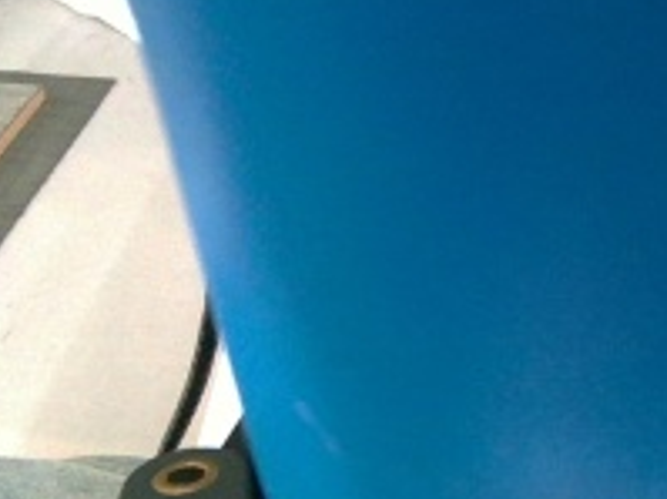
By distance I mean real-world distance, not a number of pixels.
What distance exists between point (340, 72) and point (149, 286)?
1.287 metres

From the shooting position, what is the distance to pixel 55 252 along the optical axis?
1362 millimetres

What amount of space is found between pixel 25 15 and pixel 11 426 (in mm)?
1247

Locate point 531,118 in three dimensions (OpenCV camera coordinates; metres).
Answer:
(0.010, -0.007, 0.037)

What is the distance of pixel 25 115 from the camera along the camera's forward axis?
1643 millimetres

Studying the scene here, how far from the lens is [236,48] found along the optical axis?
1.61 inches

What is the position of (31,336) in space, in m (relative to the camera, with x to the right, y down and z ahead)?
(-0.455, 0.139, 1.226)

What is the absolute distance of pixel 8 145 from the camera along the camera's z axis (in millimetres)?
1593

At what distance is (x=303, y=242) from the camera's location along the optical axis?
47 millimetres

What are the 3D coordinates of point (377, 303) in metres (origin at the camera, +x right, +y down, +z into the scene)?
(0.003, 0.003, 0.047)

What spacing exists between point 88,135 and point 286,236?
1650 mm

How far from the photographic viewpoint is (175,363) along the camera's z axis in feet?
3.814

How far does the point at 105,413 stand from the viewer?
1.105 meters

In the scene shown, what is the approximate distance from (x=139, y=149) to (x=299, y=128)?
5.205 ft

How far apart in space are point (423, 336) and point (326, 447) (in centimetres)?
1.5

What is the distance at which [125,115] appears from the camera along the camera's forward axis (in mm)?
1661

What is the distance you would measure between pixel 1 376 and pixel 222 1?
4.085ft

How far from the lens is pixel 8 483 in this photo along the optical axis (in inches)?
14.27
